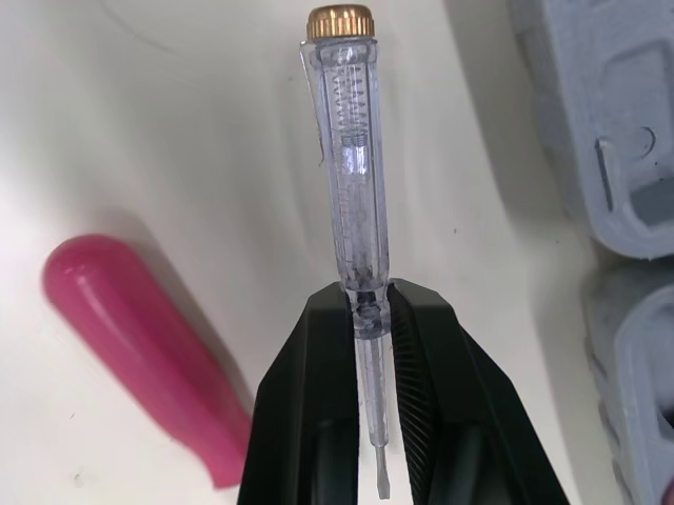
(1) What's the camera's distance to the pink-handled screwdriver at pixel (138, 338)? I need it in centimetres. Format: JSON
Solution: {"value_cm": 10.1}
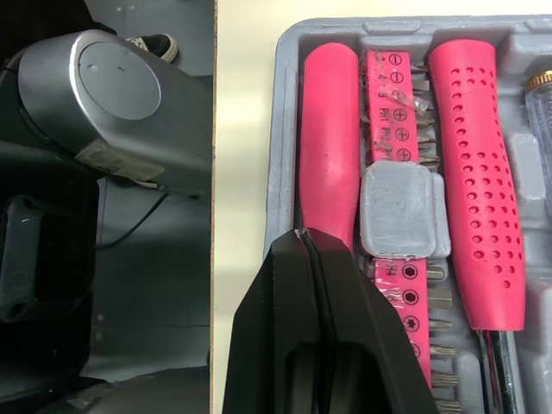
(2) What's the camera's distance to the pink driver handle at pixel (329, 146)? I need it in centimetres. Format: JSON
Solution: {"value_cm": 11.0}
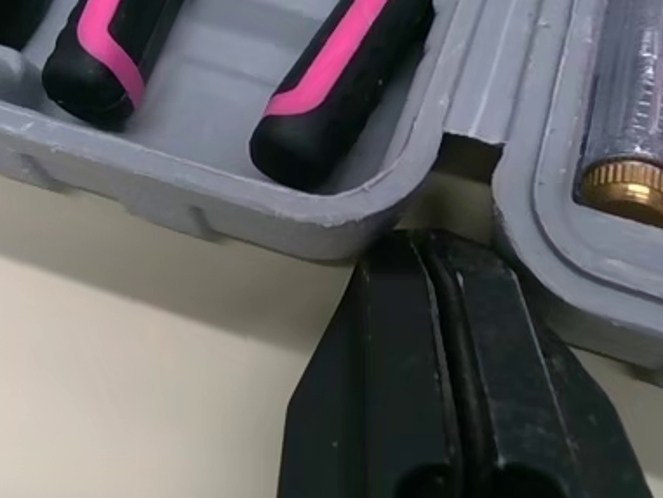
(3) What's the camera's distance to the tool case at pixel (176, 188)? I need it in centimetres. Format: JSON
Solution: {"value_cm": 8.2}
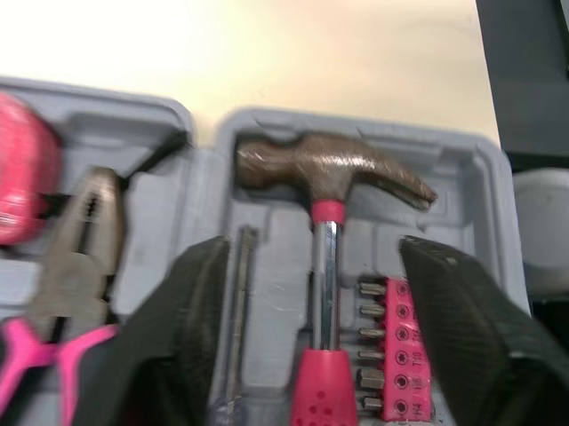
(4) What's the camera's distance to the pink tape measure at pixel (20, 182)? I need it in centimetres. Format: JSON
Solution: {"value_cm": 12.1}
